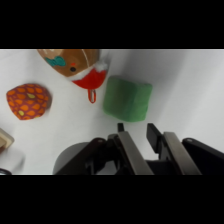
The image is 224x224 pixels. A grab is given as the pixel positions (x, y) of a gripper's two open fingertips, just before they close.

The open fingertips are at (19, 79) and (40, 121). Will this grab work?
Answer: Yes

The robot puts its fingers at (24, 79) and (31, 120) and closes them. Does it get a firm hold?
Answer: Yes

